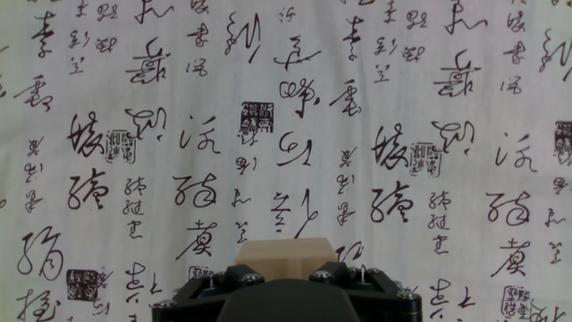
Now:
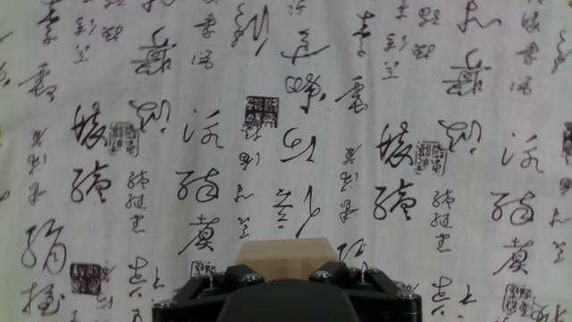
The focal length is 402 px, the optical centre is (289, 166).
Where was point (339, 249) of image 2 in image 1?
[337, 252]
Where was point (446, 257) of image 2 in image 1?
[444, 259]
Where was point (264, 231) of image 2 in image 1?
[262, 235]
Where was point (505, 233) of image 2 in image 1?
[501, 233]
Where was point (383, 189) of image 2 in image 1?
[380, 191]
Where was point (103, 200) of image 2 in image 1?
[100, 207]
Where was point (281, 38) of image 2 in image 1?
[274, 44]
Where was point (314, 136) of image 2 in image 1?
[309, 140]
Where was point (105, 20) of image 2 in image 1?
[99, 32]
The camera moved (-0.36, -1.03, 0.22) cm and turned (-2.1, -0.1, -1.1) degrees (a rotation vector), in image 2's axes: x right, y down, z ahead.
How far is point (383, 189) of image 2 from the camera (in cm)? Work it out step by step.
Same point in image 1: (380, 191)
Lens distortion: small
Corrected for the turn = (380, 191) rotated by (2.1, 0.1, 1.1) degrees = (380, 178)
Parallax in y = 178 - 189 = -11 px
Pixels from centre = 178 - 166 = 12 px
Depth = (focal length * move down - pixels from centre * move ahead) / parallax = (402 * (-1.03) - 12 * 0.22) / (-11) = (-414.06 - 2.64) / (-11) = -416.7 / (-11) = 37.9 cm
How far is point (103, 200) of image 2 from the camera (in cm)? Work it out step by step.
Same point in image 1: (100, 207)
Lens distortion: small
Corrected for the turn = (100, 207) rotated by (2.1, 0.1, 1.1) degrees = (101, 189)
Parallax in y = 189 - 200 = -11 px
Pixels from centre = 189 - 166 = 23 px
Depth = (focal length * move down - pixels from centre * move ahead) / parallax = (402 * (-1.03) - 23 * 0.22) / (-11) = (-414.06 - 5.06) / (-11) = -419.12 / (-11) = 38.1 cm
